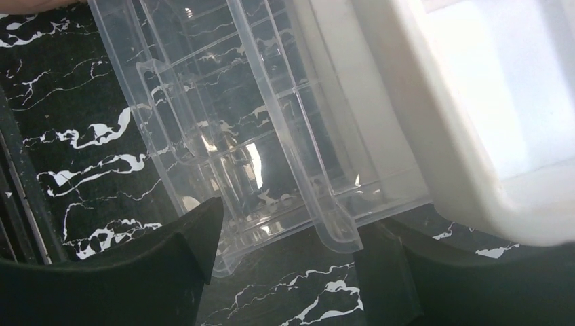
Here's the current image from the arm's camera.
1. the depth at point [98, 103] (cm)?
30 cm.
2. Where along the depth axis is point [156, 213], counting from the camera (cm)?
30 cm.
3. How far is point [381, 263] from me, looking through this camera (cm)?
10 cm.
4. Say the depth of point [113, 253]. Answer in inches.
3 in.
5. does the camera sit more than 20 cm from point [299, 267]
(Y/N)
Y.
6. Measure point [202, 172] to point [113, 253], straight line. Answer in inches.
9 in.
